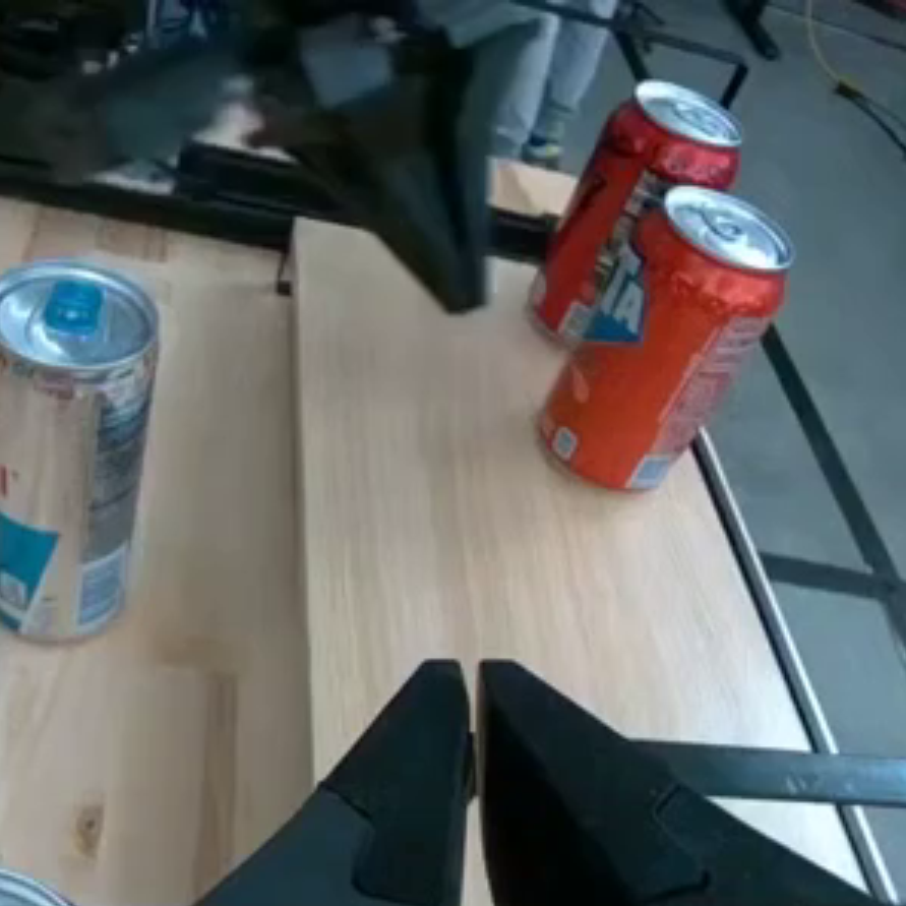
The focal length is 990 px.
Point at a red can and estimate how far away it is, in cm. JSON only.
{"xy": [666, 141], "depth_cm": 43.3}
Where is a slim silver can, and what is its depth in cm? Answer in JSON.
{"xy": [65, 315], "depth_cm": 29.1}
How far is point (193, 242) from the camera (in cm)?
56.8
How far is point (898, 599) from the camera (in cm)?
189.6
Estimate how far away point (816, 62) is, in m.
4.110
